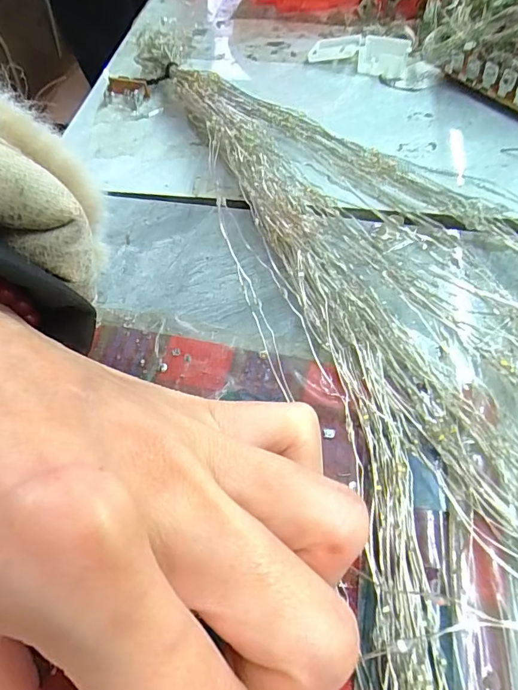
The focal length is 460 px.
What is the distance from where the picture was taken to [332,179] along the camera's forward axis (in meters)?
0.190

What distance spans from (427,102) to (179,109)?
0.129 metres

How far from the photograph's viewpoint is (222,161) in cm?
20.9

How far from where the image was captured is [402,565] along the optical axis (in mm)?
121

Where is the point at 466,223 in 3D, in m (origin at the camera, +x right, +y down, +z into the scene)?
(0.086, -0.050, 0.192)

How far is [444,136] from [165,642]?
9.43 inches

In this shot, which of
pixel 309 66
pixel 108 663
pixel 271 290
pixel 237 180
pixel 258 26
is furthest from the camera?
pixel 258 26

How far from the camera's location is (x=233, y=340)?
16.7 cm

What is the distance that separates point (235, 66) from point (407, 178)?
151 mm

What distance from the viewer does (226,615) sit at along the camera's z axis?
79 mm

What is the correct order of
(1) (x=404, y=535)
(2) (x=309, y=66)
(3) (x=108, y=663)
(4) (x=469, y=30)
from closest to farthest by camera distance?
(3) (x=108, y=663) → (1) (x=404, y=535) → (4) (x=469, y=30) → (2) (x=309, y=66)

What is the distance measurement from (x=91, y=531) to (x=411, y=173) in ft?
0.607

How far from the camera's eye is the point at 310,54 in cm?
26.9

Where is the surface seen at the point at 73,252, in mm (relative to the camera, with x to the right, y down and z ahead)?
(-54, -27, 133)

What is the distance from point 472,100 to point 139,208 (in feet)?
0.590

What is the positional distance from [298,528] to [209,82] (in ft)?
0.722

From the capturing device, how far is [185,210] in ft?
0.675

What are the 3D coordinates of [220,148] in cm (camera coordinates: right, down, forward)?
(-1.7, -8.8, 20.7)

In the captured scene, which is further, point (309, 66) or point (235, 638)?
point (309, 66)

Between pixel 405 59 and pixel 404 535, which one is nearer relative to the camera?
pixel 404 535

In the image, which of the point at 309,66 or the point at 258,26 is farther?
the point at 258,26

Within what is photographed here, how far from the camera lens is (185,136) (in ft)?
0.756

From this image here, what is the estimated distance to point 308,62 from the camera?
0.874ft
